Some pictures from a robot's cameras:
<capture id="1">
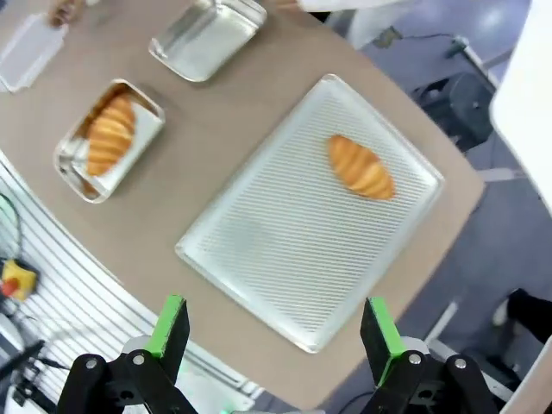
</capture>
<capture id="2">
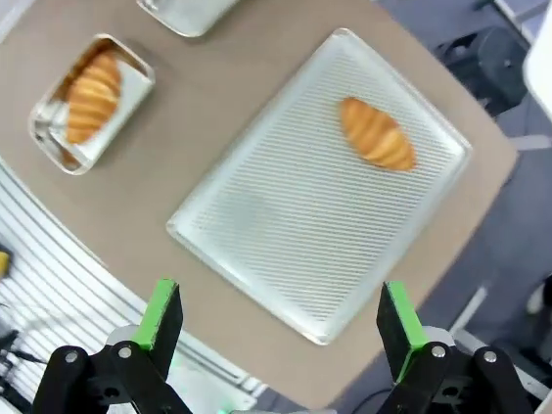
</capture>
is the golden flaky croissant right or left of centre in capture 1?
right
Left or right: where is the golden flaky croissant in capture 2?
right
